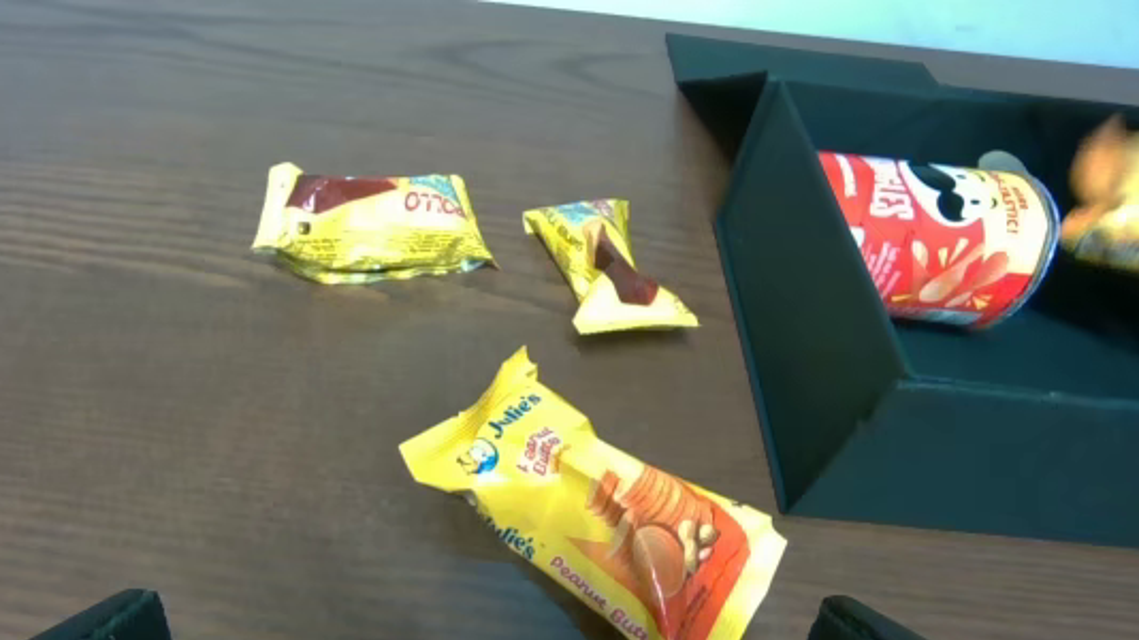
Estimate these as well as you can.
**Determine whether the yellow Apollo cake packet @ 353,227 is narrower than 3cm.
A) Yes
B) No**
B

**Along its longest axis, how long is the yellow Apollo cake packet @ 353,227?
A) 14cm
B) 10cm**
B

